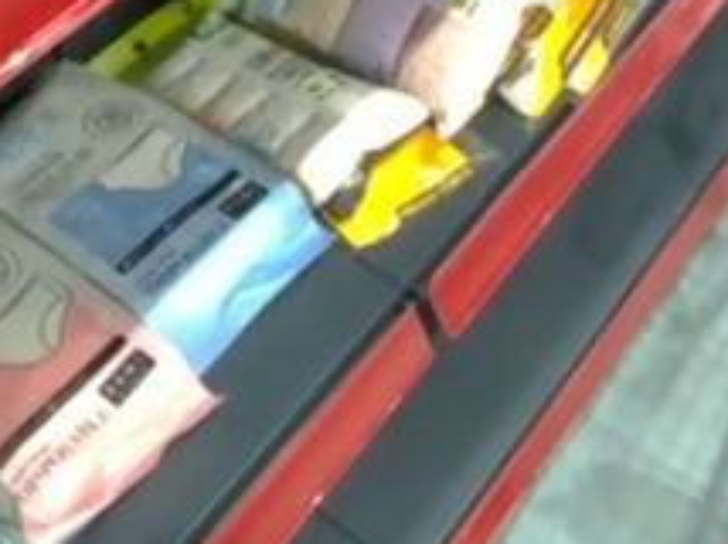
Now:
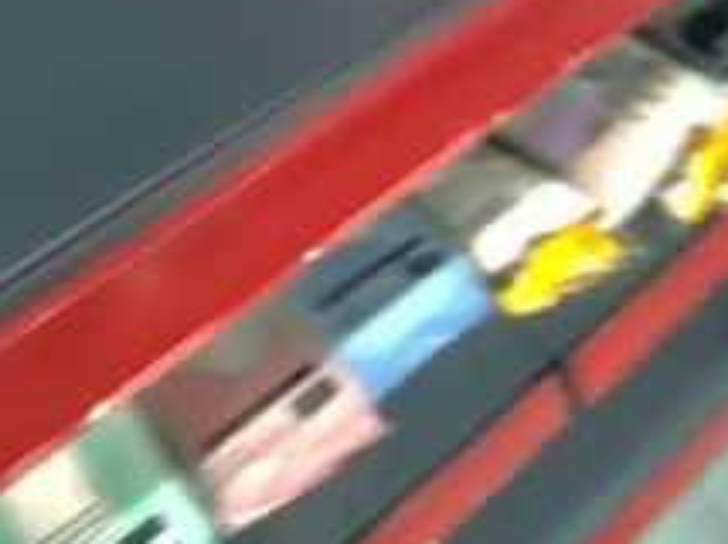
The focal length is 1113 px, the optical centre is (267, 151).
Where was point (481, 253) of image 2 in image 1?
[308, 180]
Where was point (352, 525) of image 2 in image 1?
[192, 519]
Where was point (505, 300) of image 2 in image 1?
[343, 231]
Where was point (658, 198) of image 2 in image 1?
[500, 95]
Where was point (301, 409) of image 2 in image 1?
[113, 392]
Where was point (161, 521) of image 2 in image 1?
out of view
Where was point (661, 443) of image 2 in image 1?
[544, 374]
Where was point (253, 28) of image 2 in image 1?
out of view
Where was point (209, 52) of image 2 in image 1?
out of view
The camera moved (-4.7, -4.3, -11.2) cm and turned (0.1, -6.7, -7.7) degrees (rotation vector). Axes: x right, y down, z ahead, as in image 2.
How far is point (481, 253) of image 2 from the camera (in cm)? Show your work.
In image 1: (308, 180)
Lens distortion: small
With the camera's turn undone = (308, 180) rotated by (-0.1, 6.7, 7.7) degrees = (435, 196)
Shift in y = 196 - 253 = -57 px
Pixels from centre = 196 - 151 = 45 px
Depth = (focal length * move down - pixels from centre * move ahead) / shift = (1113 * (-4.3) - 45 * (-11.2)) / (-57) = (-4785.9 - (-504)) / (-57) = -4281.9 / (-57) = 75.1 cm
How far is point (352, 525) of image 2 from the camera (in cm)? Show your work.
In image 1: (192, 519)
Lens distortion: small
With the camera's turn undone = (192, 519) rotated by (-0.1, 6.7, 7.7) degrees = (273, 515)
Shift in x = 273 - 352 = -79 px
Pixels from centre = 273 - 267 = 6 px
Depth = (focal length * move right - pixels from centre * move ahead) / shift = (1113 * (-4.7) - 6 * (-11.2)) / (-79) = (-5231.1 - (-67.2)) / (-79) = -5163.9 / (-79) = 65.4 cm
